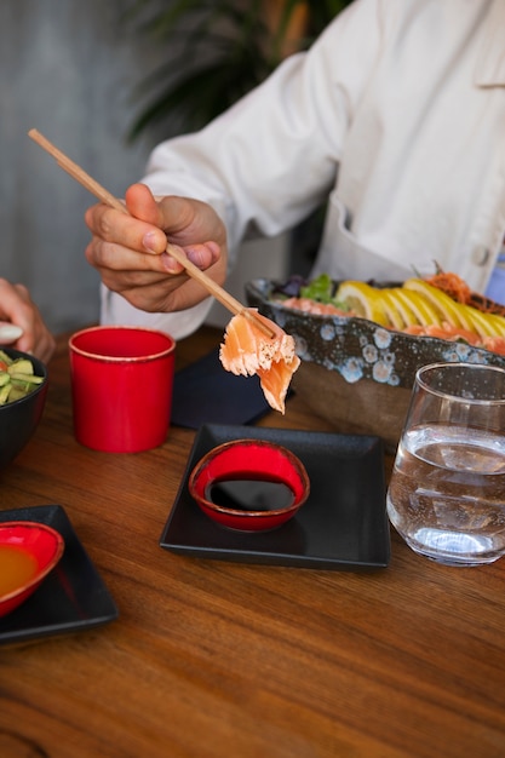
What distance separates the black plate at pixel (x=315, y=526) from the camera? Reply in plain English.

Relative to the camera, the black plate at pixel (x=315, y=526) sits at a depth of 73.1 cm.

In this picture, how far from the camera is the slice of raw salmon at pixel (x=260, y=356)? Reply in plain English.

Seen from the camera, the slice of raw salmon at pixel (x=260, y=356) lies at a depth of 72.5 cm.

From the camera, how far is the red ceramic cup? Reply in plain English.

The red ceramic cup has a depth from the camera of 79.8 cm.

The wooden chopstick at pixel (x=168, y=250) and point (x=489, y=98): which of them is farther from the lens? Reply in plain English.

Comparing how far the wooden chopstick at pixel (x=168, y=250) and point (x=489, y=98) are from the camera, the farther is point (x=489, y=98).

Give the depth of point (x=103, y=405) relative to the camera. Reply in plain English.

From where the picture was taken, point (x=103, y=405) is about 80.5 cm away.

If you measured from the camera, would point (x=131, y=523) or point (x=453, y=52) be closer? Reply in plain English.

In the depth comparison of point (x=131, y=523) and point (x=453, y=52), the closer one is point (x=131, y=523).

